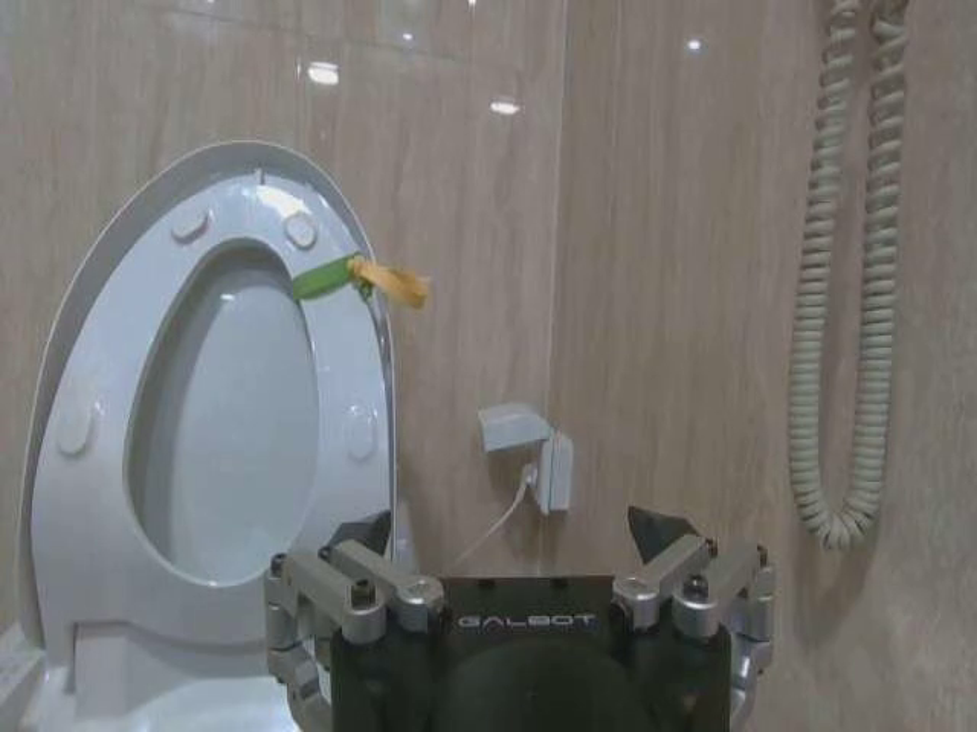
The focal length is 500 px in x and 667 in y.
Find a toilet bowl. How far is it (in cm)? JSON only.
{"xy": [211, 430], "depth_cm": 61.0}
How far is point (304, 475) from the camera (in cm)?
62.8
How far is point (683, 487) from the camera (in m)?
0.53
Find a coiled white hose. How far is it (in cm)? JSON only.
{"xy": [840, 529], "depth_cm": 31.2}
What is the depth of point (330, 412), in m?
0.57
